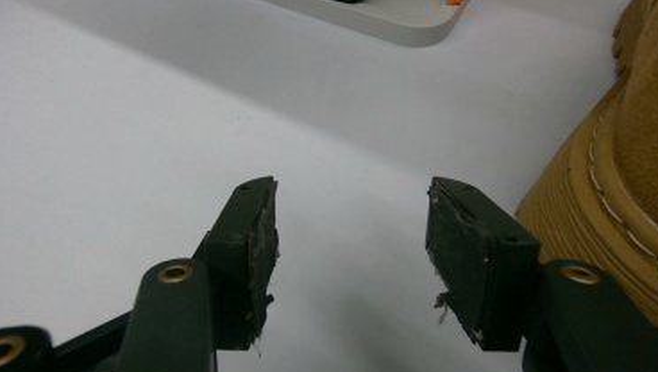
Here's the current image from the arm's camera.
<question>Please tell me the depth of point (251, 194) as seen from the camera. Measure in inches.</question>
<answer>3.6</answer>
<question>Please tell me the depth of point (503, 13) as seen from the camera. Measure in inches.</question>
<answer>9.0</answer>
<question>Please tell me the depth of point (508, 326) as seen from the camera. Measure in inches.</question>
<answer>2.9</answer>
<question>Please tell me the depth of point (204, 265) as seen from the camera. Measure in inches.</question>
<answer>2.7</answer>
<question>Please tell me the depth of point (582, 208) as seen from the camera. Measure in inches.</question>
<answer>4.1</answer>
<question>Please tell me the depth of point (79, 18) as seen from the camera. Measure in inches.</question>
<answer>8.8</answer>
